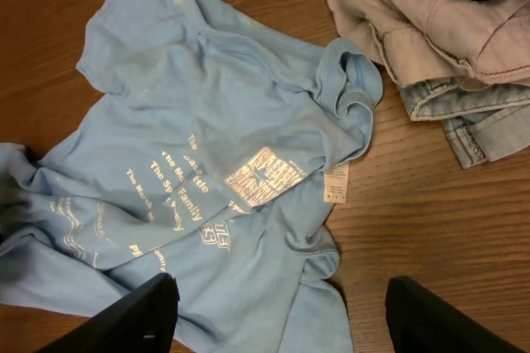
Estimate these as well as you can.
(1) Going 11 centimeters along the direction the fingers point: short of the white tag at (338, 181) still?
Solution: yes
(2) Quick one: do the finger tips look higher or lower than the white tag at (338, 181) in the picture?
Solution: lower
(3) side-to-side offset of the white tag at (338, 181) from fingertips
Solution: 5.2 centimeters right
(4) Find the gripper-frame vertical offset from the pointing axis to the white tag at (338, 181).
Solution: 5.8 centimeters down
